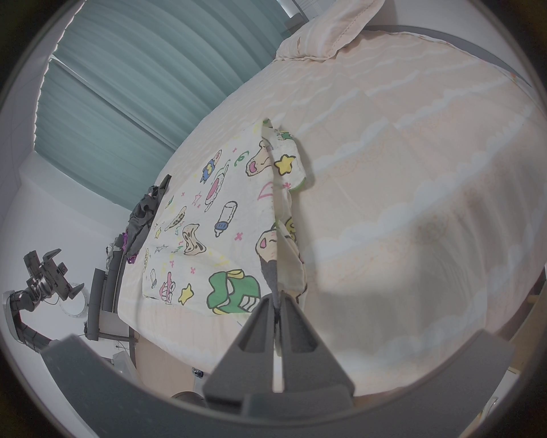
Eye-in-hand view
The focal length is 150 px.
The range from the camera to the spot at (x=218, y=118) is 59 cm.
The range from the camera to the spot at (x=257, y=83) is 52 cm.
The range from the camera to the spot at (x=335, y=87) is 17 cm.
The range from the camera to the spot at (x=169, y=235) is 19 cm.
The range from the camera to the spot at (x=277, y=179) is 13 cm.
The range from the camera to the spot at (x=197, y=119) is 124 cm.
